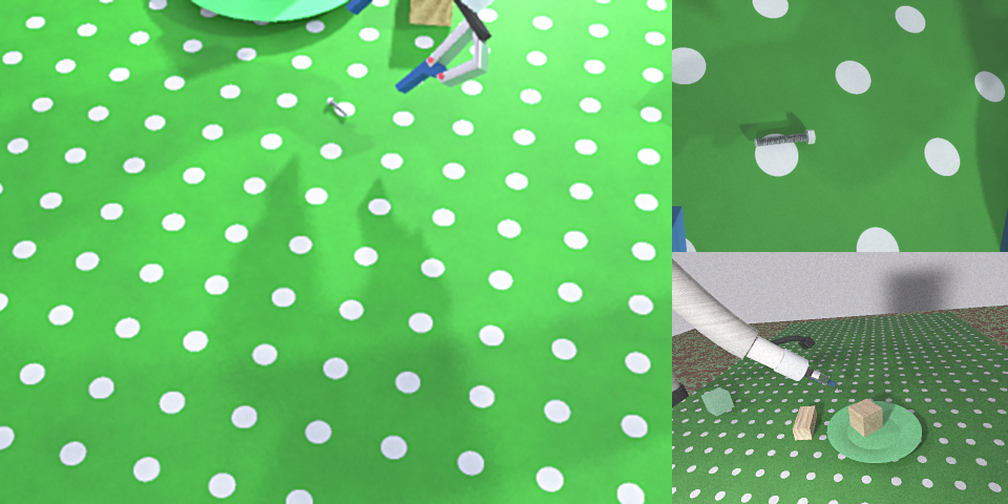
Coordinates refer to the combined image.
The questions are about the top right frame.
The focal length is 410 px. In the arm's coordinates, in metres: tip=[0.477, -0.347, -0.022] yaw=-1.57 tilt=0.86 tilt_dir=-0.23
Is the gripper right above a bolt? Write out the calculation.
Bolt: at (787, 139)
Spot straight below the gripper: (799, 250)
Offset right in the picture ≈ -0.006 m
Offset up in the picture ≈ 0.035 m
Picture right, in the arm's axes = (cos(yaw), sin(yaw)) = (cos(-1.57), sin(-1.57)) = (0.001, -1.000)
Picture up, in the arm's axes = (-sin(yaw), cos(yaw)) = (1.000, 0.001)
Move = offset right * picture right + offset up * picture up = -0.006 * (0.001, -1.000) + 0.035 * (1.000, 0.001) = (0.035, 0.006) m
Target = tip + move = (0.477, -0.347) + (0.035, 0.006) = (0.512, -0.341) m
Distance to move = sqrt(0.035^2 + 0.006^2) = 0.036 m
Lined up (within 0.02 m)? 0.036 >= 0.02, so no
